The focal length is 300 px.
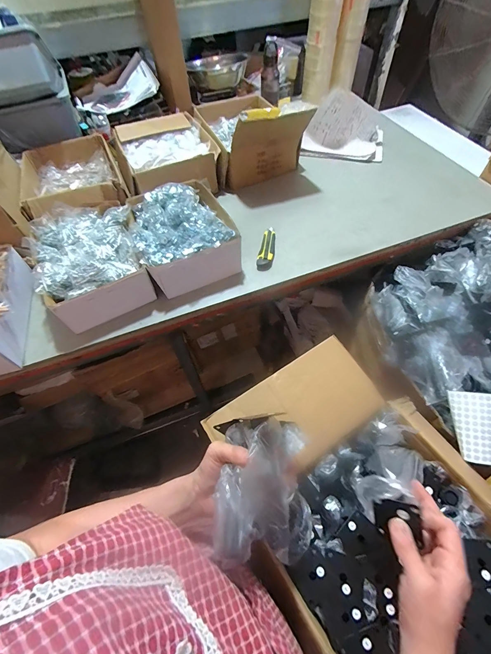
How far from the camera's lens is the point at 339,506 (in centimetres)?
46.0

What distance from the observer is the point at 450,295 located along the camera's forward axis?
2.299ft

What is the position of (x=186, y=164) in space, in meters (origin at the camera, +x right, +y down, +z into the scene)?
(-0.167, -0.463, 0.846)

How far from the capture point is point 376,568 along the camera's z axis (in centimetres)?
41.5

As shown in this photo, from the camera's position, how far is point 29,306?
2.237 ft

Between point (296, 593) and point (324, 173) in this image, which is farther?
point (324, 173)

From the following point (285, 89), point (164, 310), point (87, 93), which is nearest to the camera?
point (164, 310)

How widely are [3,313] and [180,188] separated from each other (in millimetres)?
484

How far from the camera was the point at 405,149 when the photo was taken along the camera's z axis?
994 mm

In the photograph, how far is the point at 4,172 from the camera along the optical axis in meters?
0.71

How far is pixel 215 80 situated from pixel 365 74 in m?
0.83

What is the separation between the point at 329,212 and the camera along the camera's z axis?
3.015 feet

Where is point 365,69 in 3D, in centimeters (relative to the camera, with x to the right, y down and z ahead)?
(55.5, -118.7, 137.4)

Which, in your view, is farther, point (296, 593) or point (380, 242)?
point (380, 242)

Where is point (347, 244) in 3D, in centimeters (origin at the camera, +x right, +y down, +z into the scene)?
(29.0, -23.5, 84.9)

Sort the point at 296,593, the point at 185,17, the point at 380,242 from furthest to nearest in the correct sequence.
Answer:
the point at 185,17 > the point at 380,242 > the point at 296,593

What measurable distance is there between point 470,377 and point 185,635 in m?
0.67

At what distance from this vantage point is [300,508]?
18.37 inches

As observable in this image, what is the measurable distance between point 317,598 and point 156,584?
28.2 cm

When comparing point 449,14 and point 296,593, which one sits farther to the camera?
point 449,14

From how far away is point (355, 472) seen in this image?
487mm

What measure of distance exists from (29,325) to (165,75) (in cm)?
95.0

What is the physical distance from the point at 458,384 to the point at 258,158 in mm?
806
